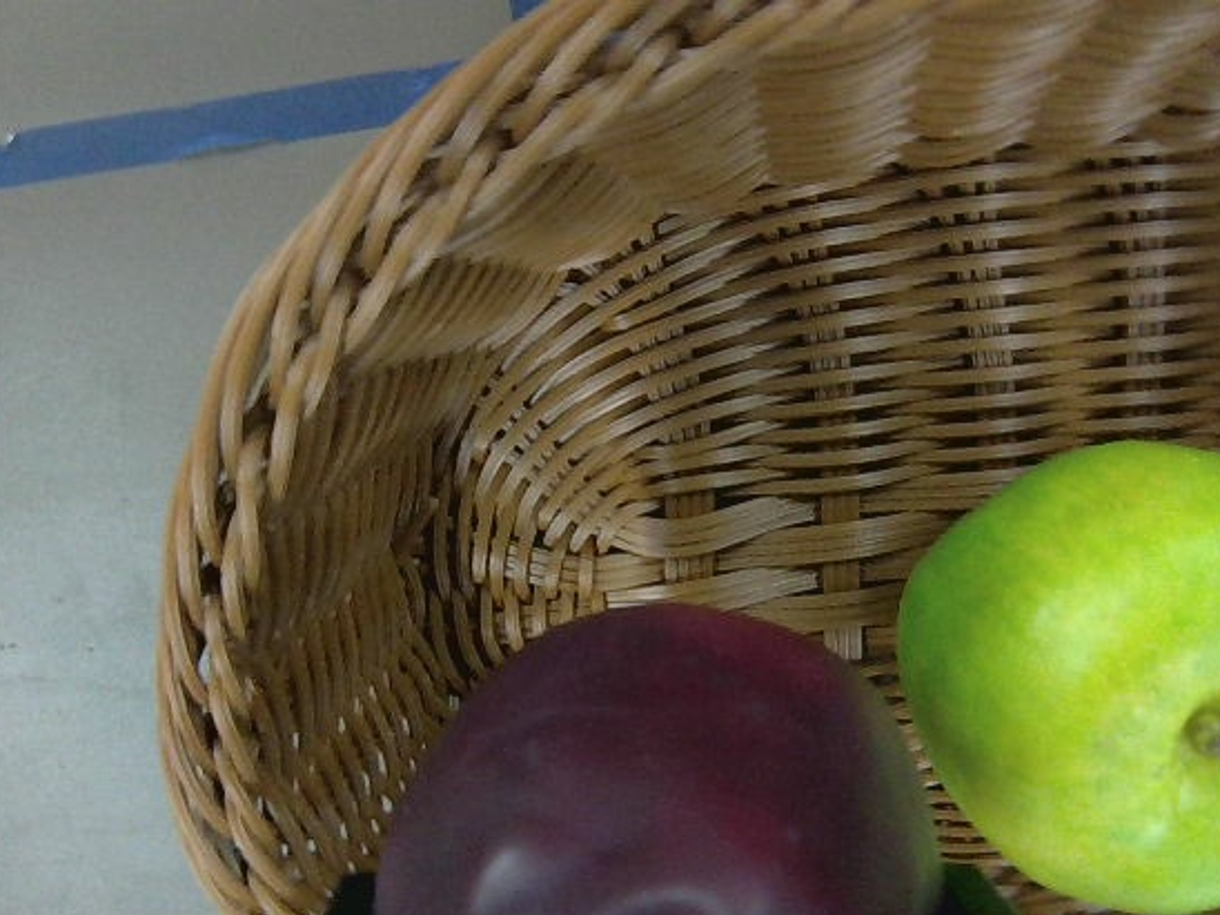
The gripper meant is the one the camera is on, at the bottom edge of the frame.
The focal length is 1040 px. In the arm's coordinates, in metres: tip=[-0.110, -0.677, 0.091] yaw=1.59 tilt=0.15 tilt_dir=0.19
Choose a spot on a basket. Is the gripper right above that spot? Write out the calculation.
Basket: pixel (711, 294)
Going straight down, the gripper lands at: (619, 687)
Gap right in the picture ≈ 0.020 m
Gap up in the picture ≈ 0.090 m
Picture right, in the arm's axes = (cos(yaw), sin(yaw)) = (cos(1.59), sin(1.59)) = (-0.019, 1.000)
Picture up, in the arm's axes = (-sin(yaw), cos(yaw)) = (-1.000, -0.019)
Move = gap right · picture right + gap up · picture up = 0.020 · (-0.019, 1.000) + 0.090 · (-1.000, -0.019) = (-0.090, 0.018) m
Target = tip + move = (-0.110, -0.677) + (-0.090, 0.018) = (-0.200, -0.659) m
Length of the move = √((-0.090)² + 0.018²) = 0.092 m
Lined up (within 0.02 m)? 0.092 ≥ 0.02, so no
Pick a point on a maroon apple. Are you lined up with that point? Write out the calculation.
Maroon apple: pixel (660, 851)
Going straight down, the gripper lands at: (619, 687)
Gap right in the picture ≈ -0.002 m
Gap up in the picture ≈ 0.032 m, ignoring height (the point only appears below the landing spot because of the viewpoint)
Picture right, in the arm's axes = (cos(yaw), sin(yaw)) = (cos(1.59), sin(1.59)) = (-0.019, 1.000)
Picture up, in the arm's axes = (-sin(yaw), cos(yaw)) = (-1.000, -0.019)
Move = gap right · picture right + gap up · picture up = -0.002 · (-0.019, 1.000) + 0.032 · (-1.000, -0.019) = (-0.032, -0.003) m
Target = tip + move = (-0.110, -0.677) + (-0.032, -0.003) = (-0.142, -0.680) m
Length of the move = √((-0.032)² + (-0.003)²) = 0.032 m
Lined up (within 0.02 m)? 0.032 ≥ 0.02, so no
